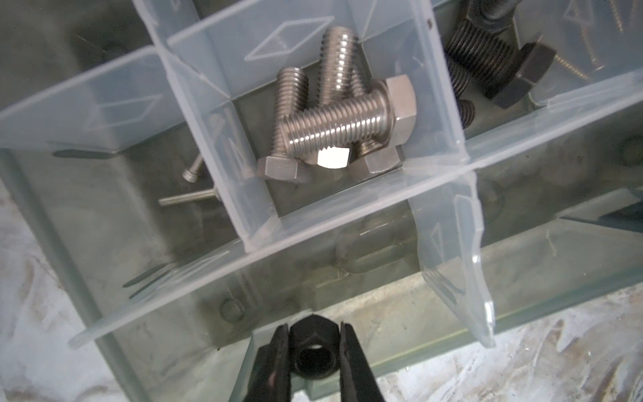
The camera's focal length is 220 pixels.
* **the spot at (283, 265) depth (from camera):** 13.5 centimeters
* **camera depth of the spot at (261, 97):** 11.8 centimeters
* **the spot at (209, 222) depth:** 13.1 centimeters
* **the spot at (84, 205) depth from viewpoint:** 13.1 centimeters
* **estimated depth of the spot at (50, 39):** 11.1 centimeters
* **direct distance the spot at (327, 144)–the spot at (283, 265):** 7.6 centimeters
